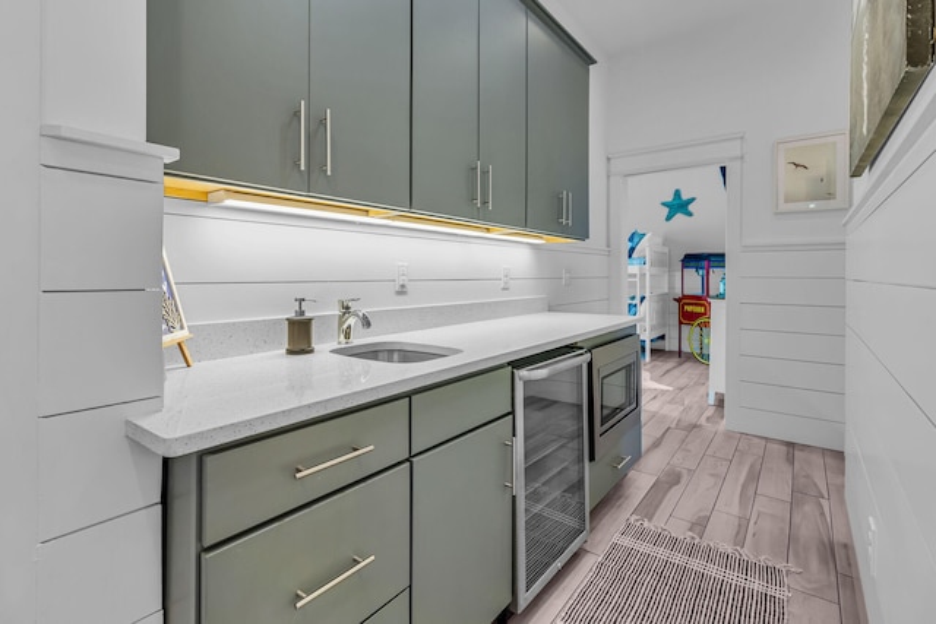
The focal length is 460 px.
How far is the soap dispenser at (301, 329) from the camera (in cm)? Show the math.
Edge pixels: (300, 296), (299, 354)
Physical span ≈ 18.1 cm
Apparent span = √((300 − 299)² + (354 − 296)²) = 58 px
Depth = focal length × physical span / apparent span = 460 × 18.1 / 58 = 143.6 cm
